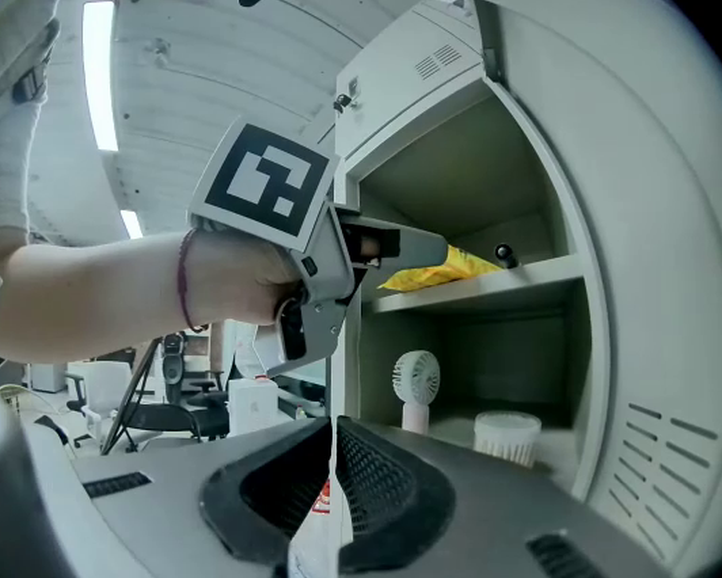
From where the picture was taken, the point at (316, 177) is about 4.1 inches away.
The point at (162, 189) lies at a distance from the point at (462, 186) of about 120.3 inches.
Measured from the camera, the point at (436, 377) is 8.7 inches away.
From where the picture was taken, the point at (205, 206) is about 3.2 inches away.
